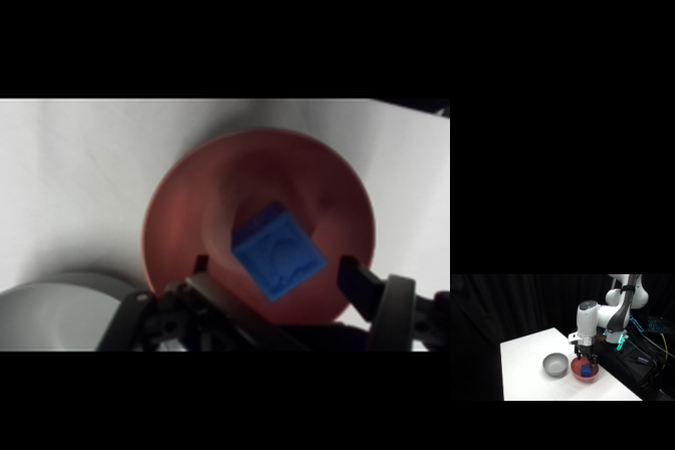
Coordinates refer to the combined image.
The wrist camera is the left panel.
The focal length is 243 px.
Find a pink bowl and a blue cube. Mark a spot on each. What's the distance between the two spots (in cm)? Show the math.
Pink bowl: pixel (181, 216), depth ~ 21.6 cm
Blue cube: pixel (278, 251), depth ~ 18.5 cm
Difference across the image ~ 8.4 cm
Depth difference = 21.6 - 18.5 = 3.1 cm
Total distance = sqrt(difference across the image**2 + depth difference**2) = sqrt(8.4**2 + 3.1**2) = 9.0 cm
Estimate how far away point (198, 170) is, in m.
0.197
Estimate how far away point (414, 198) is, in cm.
24.1
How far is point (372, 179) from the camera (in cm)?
23.5
